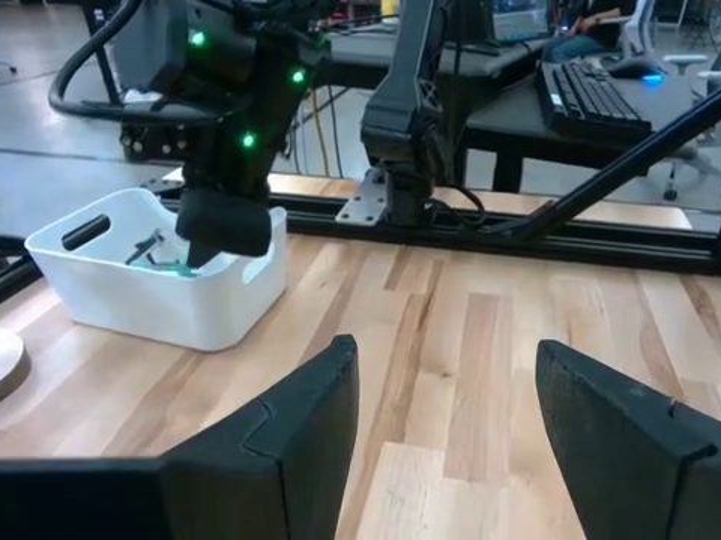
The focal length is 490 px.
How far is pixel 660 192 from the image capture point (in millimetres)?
2644

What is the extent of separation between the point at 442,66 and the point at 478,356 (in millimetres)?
590

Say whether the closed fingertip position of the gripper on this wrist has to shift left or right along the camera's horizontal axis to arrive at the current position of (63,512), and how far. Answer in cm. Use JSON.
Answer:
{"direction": "left", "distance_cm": 4.2}

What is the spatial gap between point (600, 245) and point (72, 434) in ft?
1.734

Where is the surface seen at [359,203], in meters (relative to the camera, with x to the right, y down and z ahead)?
(0.000, -0.084, 0.620)

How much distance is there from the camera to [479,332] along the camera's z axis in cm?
43.9

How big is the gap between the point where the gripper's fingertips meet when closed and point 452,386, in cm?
29.0

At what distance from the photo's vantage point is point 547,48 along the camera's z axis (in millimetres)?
1025

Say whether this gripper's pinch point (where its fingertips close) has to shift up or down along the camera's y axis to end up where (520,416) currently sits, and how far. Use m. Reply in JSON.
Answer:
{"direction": "down", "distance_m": 0.089}

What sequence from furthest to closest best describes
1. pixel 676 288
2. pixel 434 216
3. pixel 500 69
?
1. pixel 500 69
2. pixel 434 216
3. pixel 676 288

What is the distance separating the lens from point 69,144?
356.1 cm

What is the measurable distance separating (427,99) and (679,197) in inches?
107.65

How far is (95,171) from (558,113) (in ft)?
10.119

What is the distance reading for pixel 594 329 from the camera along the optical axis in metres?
0.434

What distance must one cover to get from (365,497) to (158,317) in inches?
9.10

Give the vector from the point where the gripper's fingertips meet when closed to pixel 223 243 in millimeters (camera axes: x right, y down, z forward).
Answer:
(-114, -38, 239)

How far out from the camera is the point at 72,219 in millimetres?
483

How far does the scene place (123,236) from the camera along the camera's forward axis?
52.4 centimetres

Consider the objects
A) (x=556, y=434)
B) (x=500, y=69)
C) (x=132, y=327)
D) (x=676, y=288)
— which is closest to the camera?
(x=556, y=434)

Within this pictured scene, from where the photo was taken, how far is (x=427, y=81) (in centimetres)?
51.7

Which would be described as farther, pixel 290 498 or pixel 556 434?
pixel 556 434

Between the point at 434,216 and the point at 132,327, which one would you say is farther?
the point at 434,216

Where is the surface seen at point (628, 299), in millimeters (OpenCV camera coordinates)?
(275, 30, 473)

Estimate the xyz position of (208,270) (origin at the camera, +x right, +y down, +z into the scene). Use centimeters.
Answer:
(-13.0, 0.1, 43.2)

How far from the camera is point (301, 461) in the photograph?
0.067m

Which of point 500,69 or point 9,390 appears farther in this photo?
point 500,69

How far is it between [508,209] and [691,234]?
0.226 m
